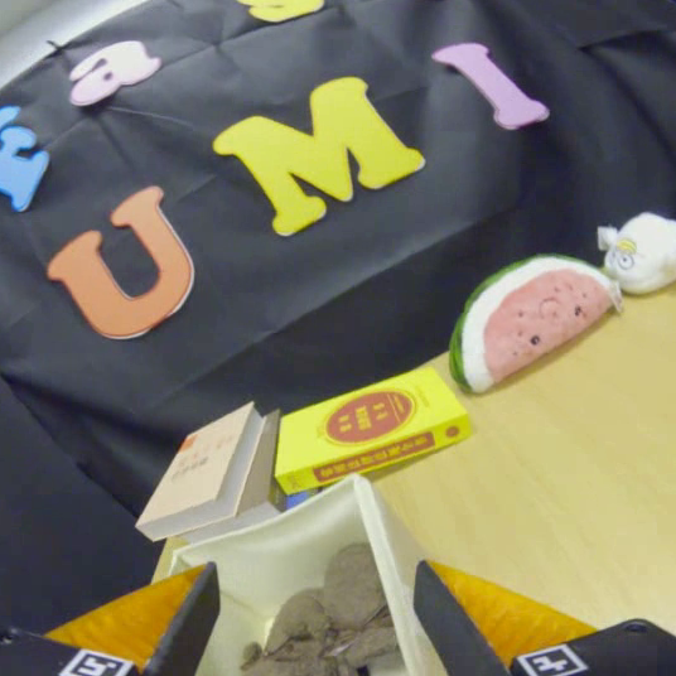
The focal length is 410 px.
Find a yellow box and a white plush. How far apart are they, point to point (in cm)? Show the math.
Yellow box: pixel (395, 419), depth ~ 54.4 cm
White plush: pixel (652, 249), depth ~ 46.6 cm
Offset in the image plane ~ 55.1 cm
Depth offset = 54.4 - 46.6 = 7.8 cm
Total distance = sqrt(offset in the image plane**2 + depth offset**2) = sqrt(55.1**2 + 7.8**2) = 55.6 cm
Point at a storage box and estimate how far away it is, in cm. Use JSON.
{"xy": [271, 555], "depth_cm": 31.8}
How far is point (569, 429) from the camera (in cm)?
42.1
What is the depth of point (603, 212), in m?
0.72
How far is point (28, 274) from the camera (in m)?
0.74
